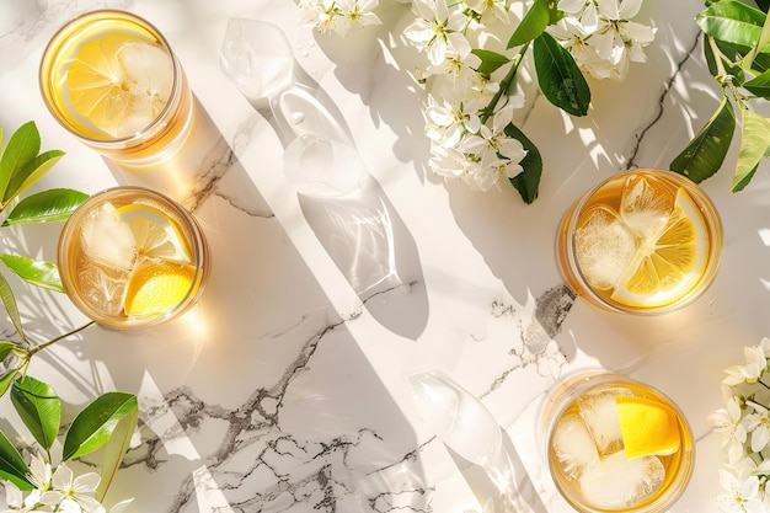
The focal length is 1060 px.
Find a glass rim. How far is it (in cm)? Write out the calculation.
Location: (193, 242)
Opposite edges: (57, 251), (209, 266)
Span in pixels = sqrt((209 - 57)^2 + (266 - 251)^2) = 153 px
True span: about 7.8 cm
Depth = focal length * true span / span in pixels = 1060 * 7.8 / 153 = 54.0 cm
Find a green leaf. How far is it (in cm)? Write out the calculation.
Location: (116, 450)
Opposite edges: (97, 500), (135, 407)
Span in pixels = sqrt((135 - 97)^2 + (500 - 407)^2) = 100 px
True span: about 5.3 cm
Depth = focal length * true span / span in pixels = 1060 * 5.3 / 100 = 56.2 cm
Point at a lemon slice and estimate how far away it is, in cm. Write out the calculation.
Location: (667, 258)
Opposite edges: (635, 305), (699, 210)
Span in pixels = sqrt((699 - 635)^2 + (305 - 210)^2) = 115 px
True span: about 5.9 cm
Depth = focal length * true span / span in pixels = 1060 * 5.9 / 115 = 54.4 cm
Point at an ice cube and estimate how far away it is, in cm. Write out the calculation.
Location: (144, 84)
Opposite edges: (138, 131), (149, 43)
Span in pixels = sqrt((149 - 138)^2 + (131 - 43)^2) = 89 px
True span: about 4.6 cm
Depth = focal length * true span / span in pixels = 1060 * 4.6 / 89 = 54.8 cm
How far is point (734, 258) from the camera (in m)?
0.583
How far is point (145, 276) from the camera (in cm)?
54.7
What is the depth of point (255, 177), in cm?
57.8
